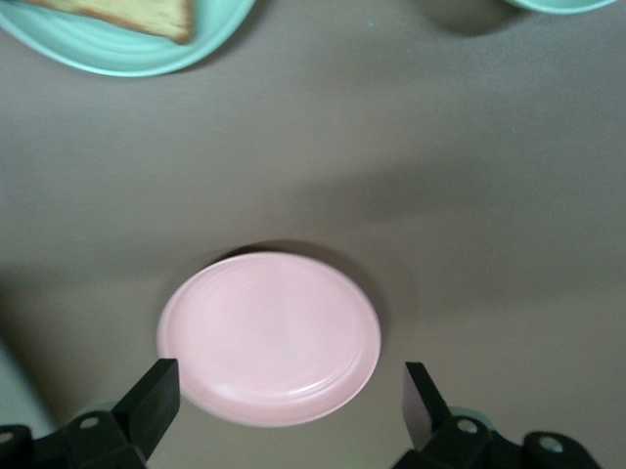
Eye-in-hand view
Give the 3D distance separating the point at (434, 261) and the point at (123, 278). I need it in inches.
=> 11 in
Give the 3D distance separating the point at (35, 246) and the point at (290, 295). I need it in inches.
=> 9 in
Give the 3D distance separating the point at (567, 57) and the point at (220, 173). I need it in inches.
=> 11 in
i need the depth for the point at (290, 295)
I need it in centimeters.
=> 35 cm
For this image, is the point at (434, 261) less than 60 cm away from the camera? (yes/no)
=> yes
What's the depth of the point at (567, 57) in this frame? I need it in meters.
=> 0.27 m
